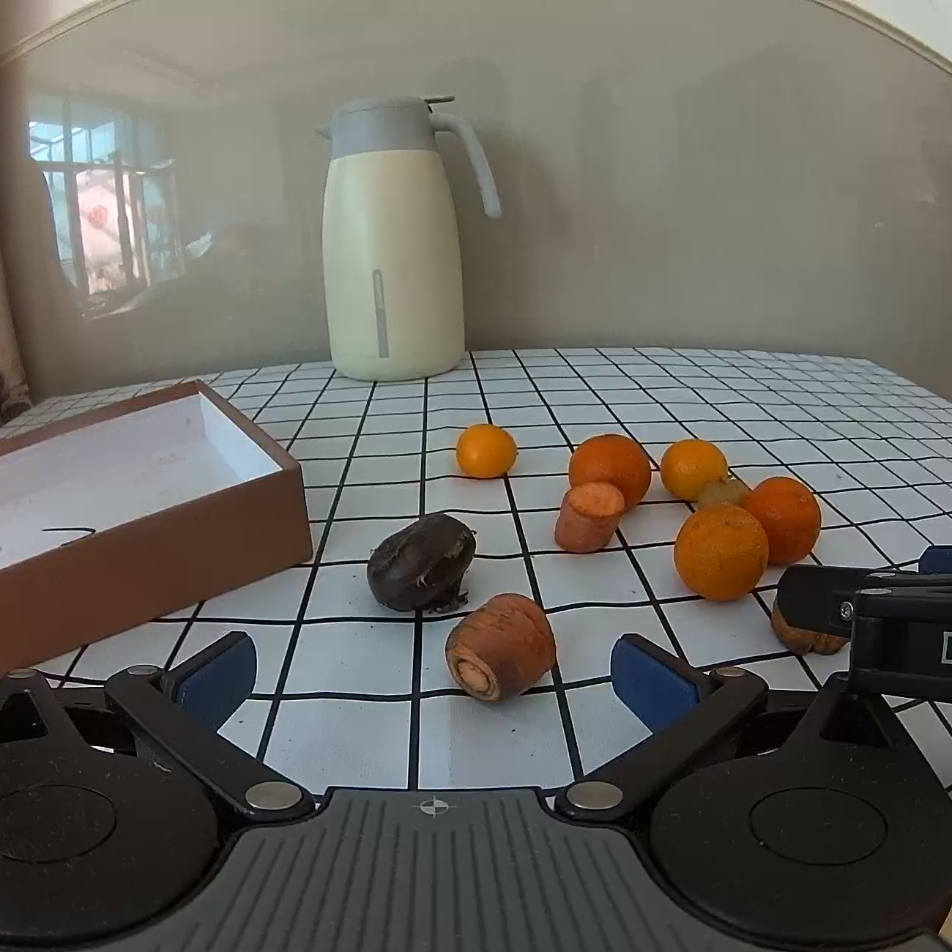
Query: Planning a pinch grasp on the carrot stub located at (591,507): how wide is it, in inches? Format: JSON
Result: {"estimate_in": 1.0}
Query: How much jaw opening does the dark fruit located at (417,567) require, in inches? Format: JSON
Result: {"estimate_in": 1.5}
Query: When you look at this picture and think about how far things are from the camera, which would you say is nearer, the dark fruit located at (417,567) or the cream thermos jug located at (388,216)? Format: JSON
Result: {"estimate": "dark fruit"}
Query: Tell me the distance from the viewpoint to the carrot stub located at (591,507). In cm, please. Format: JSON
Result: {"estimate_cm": 22.8}
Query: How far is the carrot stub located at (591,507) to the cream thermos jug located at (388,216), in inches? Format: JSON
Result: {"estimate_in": 13.3}
